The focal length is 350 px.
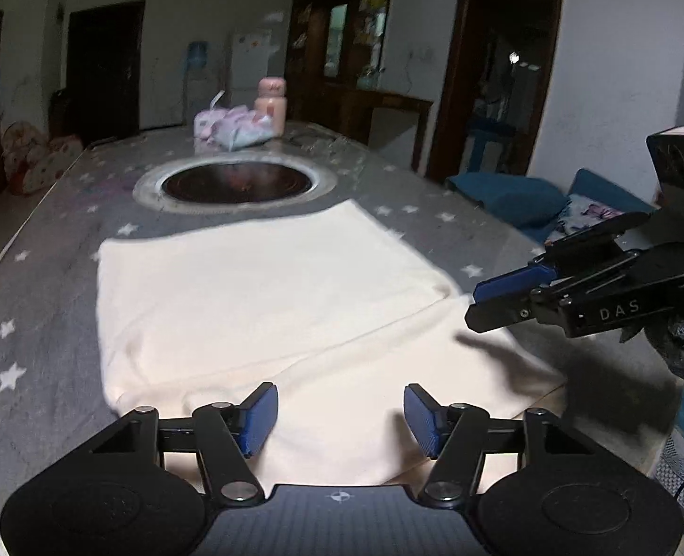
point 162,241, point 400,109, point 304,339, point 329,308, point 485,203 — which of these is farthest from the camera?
point 400,109

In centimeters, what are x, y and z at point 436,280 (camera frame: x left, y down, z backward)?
(-8.3, 0.1, -29.9)

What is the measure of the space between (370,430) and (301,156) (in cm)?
59.7

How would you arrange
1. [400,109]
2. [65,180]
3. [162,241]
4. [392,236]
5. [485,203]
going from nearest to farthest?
[162,241]
[392,236]
[65,180]
[485,203]
[400,109]

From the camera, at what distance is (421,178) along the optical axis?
625 mm

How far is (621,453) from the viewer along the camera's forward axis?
0.161 metres

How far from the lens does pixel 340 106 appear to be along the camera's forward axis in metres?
2.123

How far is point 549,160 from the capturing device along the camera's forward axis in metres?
1.657

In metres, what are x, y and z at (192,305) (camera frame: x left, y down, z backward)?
(0.107, 0.018, -0.234)

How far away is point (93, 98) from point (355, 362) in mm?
4867

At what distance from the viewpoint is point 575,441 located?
0.064 meters

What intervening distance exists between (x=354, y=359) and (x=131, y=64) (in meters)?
4.894

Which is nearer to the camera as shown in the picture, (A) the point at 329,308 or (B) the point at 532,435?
(B) the point at 532,435

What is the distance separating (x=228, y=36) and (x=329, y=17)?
1.323 metres

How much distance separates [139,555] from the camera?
0.034 metres

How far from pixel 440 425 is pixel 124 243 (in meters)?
0.306

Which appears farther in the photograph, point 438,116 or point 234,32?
point 234,32

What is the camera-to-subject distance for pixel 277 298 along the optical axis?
0.834 feet

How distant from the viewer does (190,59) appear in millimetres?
3583

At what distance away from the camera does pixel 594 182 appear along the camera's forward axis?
1348 mm

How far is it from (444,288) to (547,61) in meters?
2.040

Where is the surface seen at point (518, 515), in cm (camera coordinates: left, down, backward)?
(-3.1, 4.1, -4.5)

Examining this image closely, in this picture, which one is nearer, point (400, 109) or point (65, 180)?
point (65, 180)
